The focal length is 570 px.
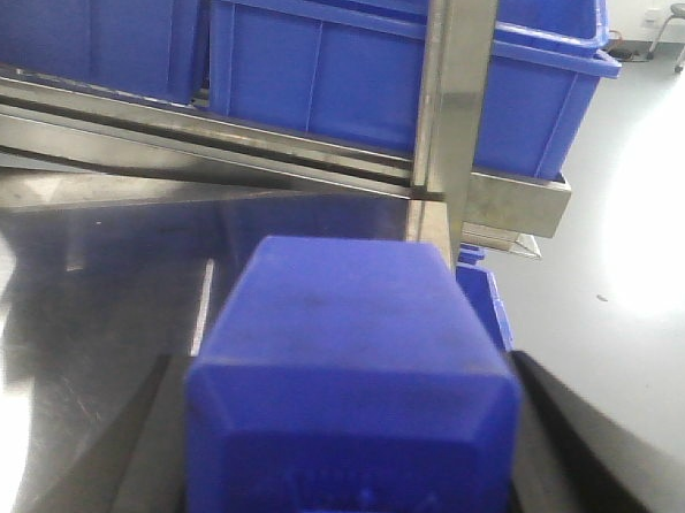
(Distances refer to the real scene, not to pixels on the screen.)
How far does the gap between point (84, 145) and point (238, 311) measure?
65.7 centimetres

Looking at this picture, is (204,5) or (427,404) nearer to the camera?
(427,404)

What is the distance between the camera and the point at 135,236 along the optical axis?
0.55 meters

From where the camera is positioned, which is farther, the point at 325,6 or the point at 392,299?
the point at 325,6

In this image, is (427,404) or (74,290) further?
(74,290)

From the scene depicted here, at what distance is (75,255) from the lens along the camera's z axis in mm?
511

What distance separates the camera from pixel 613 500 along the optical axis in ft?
0.23

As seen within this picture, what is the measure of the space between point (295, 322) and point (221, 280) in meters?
0.41

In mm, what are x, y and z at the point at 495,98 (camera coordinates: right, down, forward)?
(178, -185, 657)

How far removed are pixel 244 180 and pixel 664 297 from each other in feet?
5.45

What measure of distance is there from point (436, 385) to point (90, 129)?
68.5cm

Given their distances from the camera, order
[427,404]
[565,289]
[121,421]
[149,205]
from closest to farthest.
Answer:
[427,404] → [121,421] → [149,205] → [565,289]

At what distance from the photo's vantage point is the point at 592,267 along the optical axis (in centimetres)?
199.0

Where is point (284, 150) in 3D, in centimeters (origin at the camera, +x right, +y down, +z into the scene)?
(-7.0, -13.0, 68.7)

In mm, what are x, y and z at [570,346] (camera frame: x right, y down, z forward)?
(645, 255, 1626)

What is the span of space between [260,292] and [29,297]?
43.0 centimetres

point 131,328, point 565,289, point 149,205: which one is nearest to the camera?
point 131,328

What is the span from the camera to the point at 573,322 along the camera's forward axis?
171.8 cm

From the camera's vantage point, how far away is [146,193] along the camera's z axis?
63.0 cm

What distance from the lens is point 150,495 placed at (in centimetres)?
7.6

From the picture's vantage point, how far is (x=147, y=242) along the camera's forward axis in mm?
539

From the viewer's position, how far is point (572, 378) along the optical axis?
1519mm

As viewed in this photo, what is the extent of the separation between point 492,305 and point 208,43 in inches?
29.96
